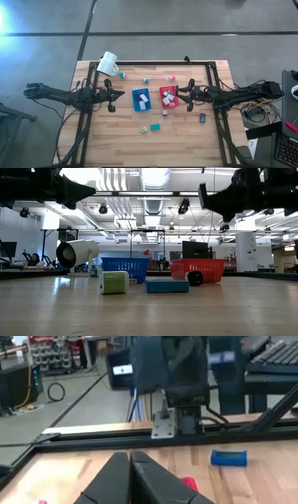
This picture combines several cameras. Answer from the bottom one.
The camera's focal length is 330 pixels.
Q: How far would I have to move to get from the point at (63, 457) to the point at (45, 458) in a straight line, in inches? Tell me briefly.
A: Taking depth into account, the point at (63, 457) and the point at (45, 458) are 1.6 in apart.
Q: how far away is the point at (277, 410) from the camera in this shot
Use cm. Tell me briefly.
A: The point at (277, 410) sits 71.2 cm from the camera.
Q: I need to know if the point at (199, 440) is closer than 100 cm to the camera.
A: yep
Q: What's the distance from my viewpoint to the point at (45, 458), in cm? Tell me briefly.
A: From the lens, the point at (45, 458) is about 71.7 cm away.
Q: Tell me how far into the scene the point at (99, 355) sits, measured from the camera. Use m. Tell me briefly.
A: The point at (99, 355) sits 5.664 m from the camera.
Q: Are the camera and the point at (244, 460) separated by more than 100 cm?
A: nope
